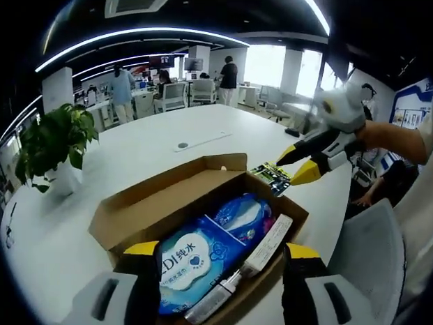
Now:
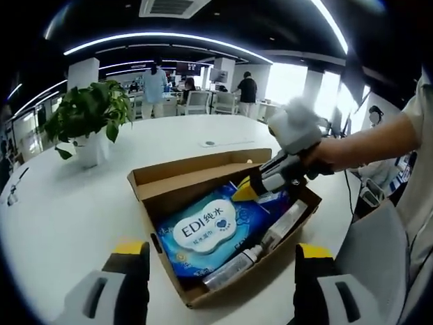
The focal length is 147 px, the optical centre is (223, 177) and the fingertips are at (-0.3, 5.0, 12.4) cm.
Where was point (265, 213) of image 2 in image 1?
[240, 245]
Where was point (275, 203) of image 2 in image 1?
[253, 224]
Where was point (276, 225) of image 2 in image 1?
[253, 256]
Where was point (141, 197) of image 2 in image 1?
[106, 247]
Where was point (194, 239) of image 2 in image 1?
[169, 277]
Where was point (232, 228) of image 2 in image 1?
[206, 265]
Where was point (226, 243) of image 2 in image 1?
[202, 279]
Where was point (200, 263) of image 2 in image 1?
[178, 300]
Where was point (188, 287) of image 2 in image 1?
[170, 322]
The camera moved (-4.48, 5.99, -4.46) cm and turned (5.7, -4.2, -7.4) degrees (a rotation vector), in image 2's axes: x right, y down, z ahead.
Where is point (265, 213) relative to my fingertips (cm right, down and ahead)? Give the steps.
Match in image 1: (240, 245)
Lens distortion: small
Corrected for the turn = (240, 245) rotated by (-5.7, 4.2, 7.4) degrees = (242, 267)
Shift in y = 267 - 213 = 54 px
Pixels from centre = 267 - 177 = 90 px
Depth = (focal length × move down - pixels from centre × move ahead) / shift = (147 × 5.99 - 90 × (-4.46)) / 54 = (880.53 - (-401.4)) / 54 = 1281.93 / 54 = 23.7 cm
Right of the camera ≈ 7.1 cm
Down from the camera ≈ 6.2 cm
From the fingertips = (right, down, depth) - fingertips = (7.1, 6.2, 23.7) - (-0.3, 5.0, 12.4) = (7.4, 1.2, 11.3) cm
Between the fingers? no
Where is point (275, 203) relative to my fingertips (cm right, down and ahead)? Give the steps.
Match in image 1: (253, 224)
Lens distortion: small
Corrected for the turn = (253, 224) rotated by (-5.7, 4.2, 7.4) degrees = (258, 246)
Shift in y = 246 - 203 = 43 px
Pixels from centre = 246 - 177 = 69 px
Depth = (focal length × move down - pixels from centre × move ahead) / shift = (147 × 5.99 - 69 × (-4.46)) / 43 = (880.53 - (-307.74)) / 43 = 1188.27 / 43 = 27.6 cm
Right of the camera ≈ 10.3 cm
Down from the camera ≈ 5.3 cm
From the fingertips = (right, down, depth) - fingertips = (10.3, 5.3, 27.6) - (-0.3, 5.0, 12.4) = (10.6, 0.3, 15.2) cm
Between the fingers? no
